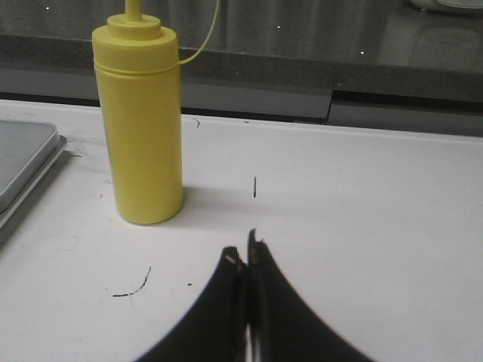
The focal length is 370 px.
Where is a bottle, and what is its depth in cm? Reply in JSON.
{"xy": [142, 124], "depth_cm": 28.3}
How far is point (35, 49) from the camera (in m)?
0.491
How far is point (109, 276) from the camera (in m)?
0.292
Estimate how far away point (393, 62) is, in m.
0.495
